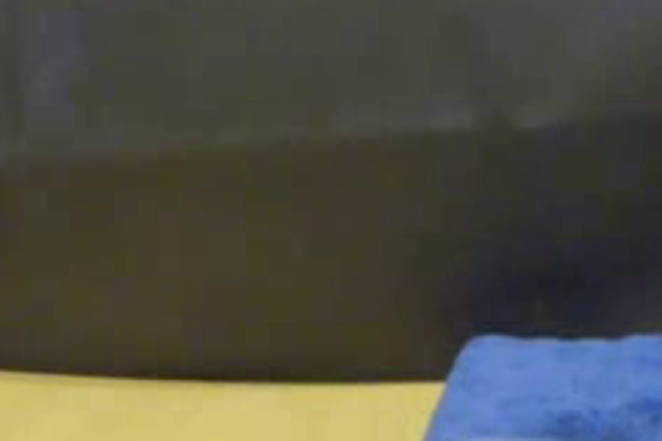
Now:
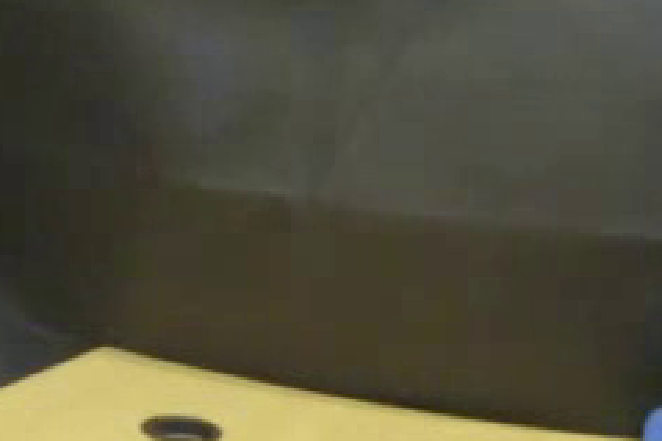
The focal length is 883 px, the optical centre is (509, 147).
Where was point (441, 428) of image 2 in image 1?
[216, 401]
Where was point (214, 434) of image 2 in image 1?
out of view
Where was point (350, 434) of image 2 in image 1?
[113, 421]
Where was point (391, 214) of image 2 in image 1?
[106, 158]
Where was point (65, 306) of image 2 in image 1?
out of view
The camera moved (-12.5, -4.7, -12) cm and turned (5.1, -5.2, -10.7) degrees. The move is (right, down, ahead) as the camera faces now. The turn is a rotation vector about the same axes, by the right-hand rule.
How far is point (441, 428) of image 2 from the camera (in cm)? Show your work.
Match in image 1: (216, 401)
Lens distortion: too large to triangulate
Depth by eye ≈ 67.0 cm
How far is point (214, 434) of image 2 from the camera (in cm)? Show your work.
Match in image 1: out of view, so can't triangulate
Depth by eye ≈ 57.5 cm
